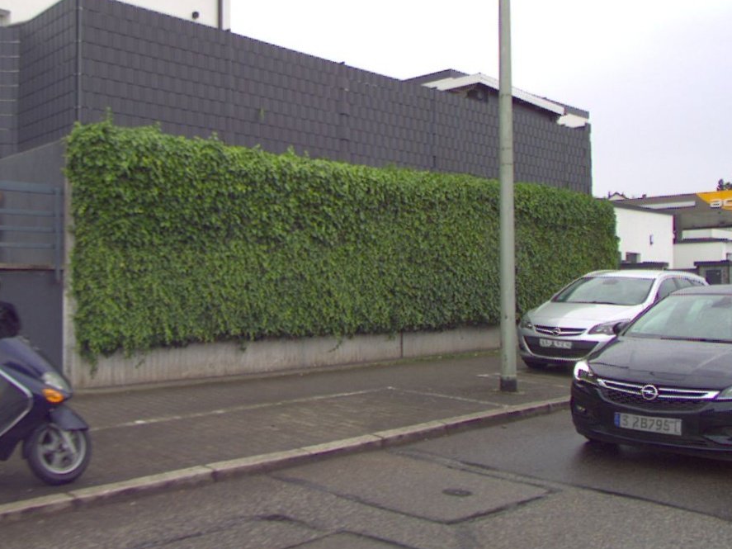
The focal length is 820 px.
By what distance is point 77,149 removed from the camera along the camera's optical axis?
9.02 metres

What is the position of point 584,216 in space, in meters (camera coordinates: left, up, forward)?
(-4.42, 1.15, 18.14)

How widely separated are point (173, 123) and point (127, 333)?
118 inches

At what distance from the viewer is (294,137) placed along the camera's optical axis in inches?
497

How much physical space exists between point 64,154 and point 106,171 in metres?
0.60

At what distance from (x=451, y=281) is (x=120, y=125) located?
660cm

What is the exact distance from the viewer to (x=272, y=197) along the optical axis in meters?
11.1

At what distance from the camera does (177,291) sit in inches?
393

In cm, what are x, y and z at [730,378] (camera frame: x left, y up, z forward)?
(-278, -78, 706)

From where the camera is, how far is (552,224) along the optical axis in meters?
17.1

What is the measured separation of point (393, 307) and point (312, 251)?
2.11 metres

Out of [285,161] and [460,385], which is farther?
[285,161]

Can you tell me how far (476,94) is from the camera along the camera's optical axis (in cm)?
1780

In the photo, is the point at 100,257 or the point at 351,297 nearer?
the point at 100,257

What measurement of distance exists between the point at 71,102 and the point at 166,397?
12.4 ft

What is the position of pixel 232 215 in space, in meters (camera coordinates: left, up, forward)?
(1.73, 0.73, 10.56)

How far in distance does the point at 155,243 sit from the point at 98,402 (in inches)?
86.3

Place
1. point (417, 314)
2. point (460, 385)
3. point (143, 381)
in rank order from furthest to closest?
1. point (417, 314)
2. point (460, 385)
3. point (143, 381)

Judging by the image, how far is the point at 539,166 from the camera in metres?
18.3

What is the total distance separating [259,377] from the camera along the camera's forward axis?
10614mm

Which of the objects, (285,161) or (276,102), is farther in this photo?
(276,102)

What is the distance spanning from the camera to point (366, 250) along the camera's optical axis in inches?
500

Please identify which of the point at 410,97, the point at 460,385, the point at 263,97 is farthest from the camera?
the point at 410,97
